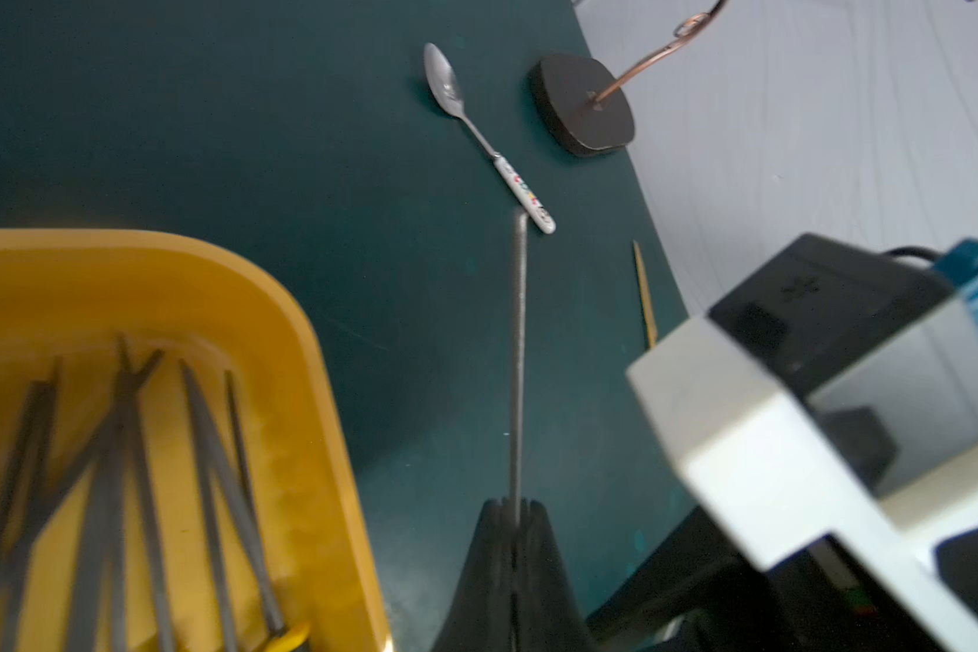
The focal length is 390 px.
The spoon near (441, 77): how far above or below the gripper axis, as the wrist camera sees it (millimetres)? -> You need 99 millimeters up.
Are the gripper fingertips closer than 130 millimeters to the glossy yellow plastic storage box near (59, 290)? Return a boolean. -> False
How far do the fingertips need to slide left or right to match up with the spoon (millimetres)? -> 63 millimeters to the left.
how much further does the gripper need to advance to be level with the spoon
(in millimetres) -> Something like 310 millimeters.
